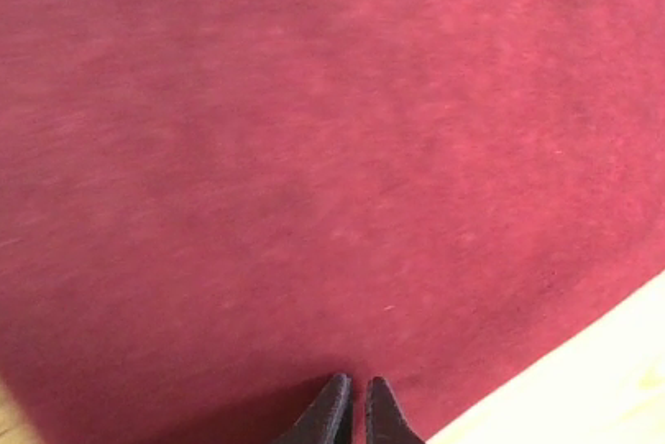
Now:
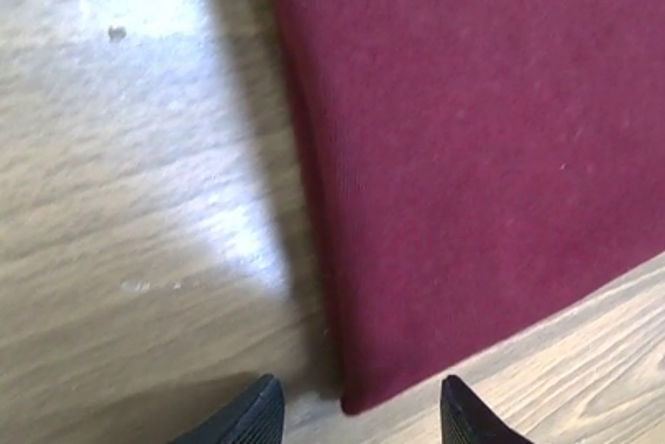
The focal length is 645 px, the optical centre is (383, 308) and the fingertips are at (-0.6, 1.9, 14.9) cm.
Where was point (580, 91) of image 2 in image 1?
[399, 221]
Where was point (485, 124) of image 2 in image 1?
[267, 301]
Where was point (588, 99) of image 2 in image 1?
[413, 226]
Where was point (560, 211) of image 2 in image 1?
[390, 351]
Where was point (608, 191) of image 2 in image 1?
[452, 315]
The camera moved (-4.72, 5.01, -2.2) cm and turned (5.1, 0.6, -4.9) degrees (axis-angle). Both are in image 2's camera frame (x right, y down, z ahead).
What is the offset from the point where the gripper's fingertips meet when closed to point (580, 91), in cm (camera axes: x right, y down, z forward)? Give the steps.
Match in image 1: (399, 221)
Lens distortion: small
Corrected for the turn = (399, 221) rotated by (-5.1, -0.6, 4.9) degrees = (397, 280)
Shift in y = 280 - 91 = 189 px
Pixels from centre = 280 - 308 = -28 px
Depth = (focal length × move down - pixels from centre × move ahead) / shift = (645 × 5.01 - (-28) × (-2.2)) / 189 = (3231.45 - 61.6) / 189 = 3169.85 / 189 = 16.8 cm
Right of the camera = (x - centre x) × depth / focal length = (580 - 383) × 16.8 / 645 = 5.1 cm
Down from the camera = (y - centre y) × depth / focal length = (91 - 308) × 16.8 / 645 = -5.7 cm
Offset = (right, down, depth) - fingertips = (5.1, -5.7, 16.8) - (-0.6, 1.9, 14.9) = (5.7, -7.6, 1.9) cm
Between the fingers? no
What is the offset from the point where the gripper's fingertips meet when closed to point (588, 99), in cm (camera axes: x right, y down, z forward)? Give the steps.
Match in image 1: (413, 226)
Lens distortion: small
Corrected for the turn = (413, 226) rotated by (-5.1, -0.6, 4.9) degrees = (410, 286)
Shift in y = 286 - 99 = 187 px
Pixels from centre = 286 - 308 = -22 px
Depth = (focal length × move down - pixels from centre × move ahead) / shift = (645 × 5.01 - (-22) × (-2.2)) / 187 = (3231.45 - 48.4) / 187 = 3183.05 / 187 = 17.0 cm
Right of the camera = (x - centre x) × depth / focal length = (588 - 383) × 17.0 / 645 = 5.4 cm
Down from the camera = (y - centre y) × depth / focal length = (99 - 308) × 17.0 / 645 = -5.5 cm
Offset = (right, down, depth) - fingertips = (5.4, -5.5, 17.0) - (-0.6, 1.9, 14.9) = (6.0, -7.4, 2.1) cm
Between the fingers? no
